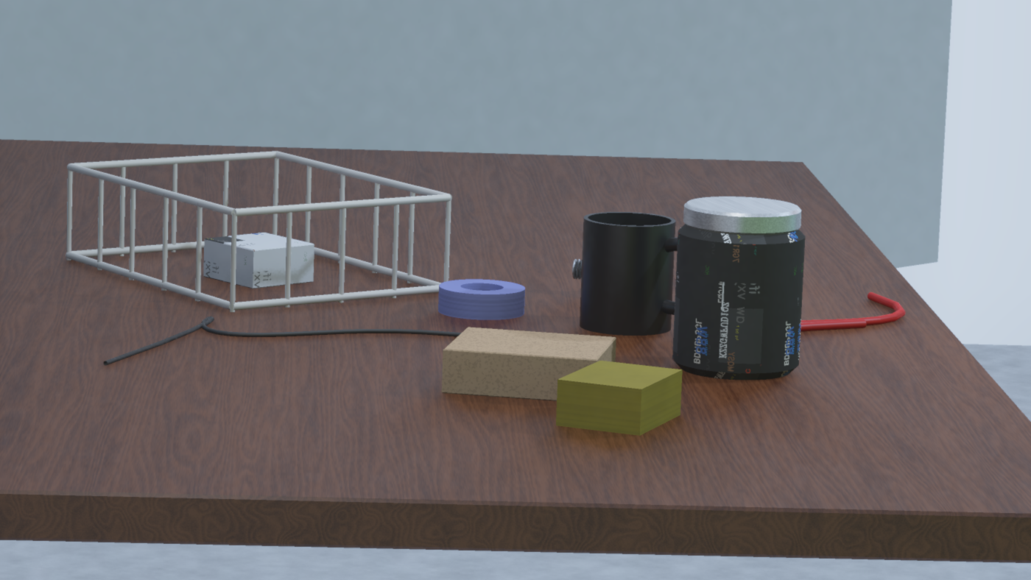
<question>The jar seen at x=739, y=288 or the surface at x=194, y=14: which one is farther away from the camera?</question>
<answer>That would be the surface at x=194, y=14.</answer>
<question>The box seen at x=518, y=361 or the surface at x=131, y=212: which one is farther away from the camera?</question>
<answer>That would be the surface at x=131, y=212.</answer>
<question>The surface at x=283, y=192 or the block seen at x=618, y=397: which one is farther away from the camera?</question>
<answer>That would be the surface at x=283, y=192.</answer>
<question>How far is it from the surface at x=194, y=14 over to the jar seen at x=739, y=288?</question>
<answer>Looks like 4.15 m.</answer>
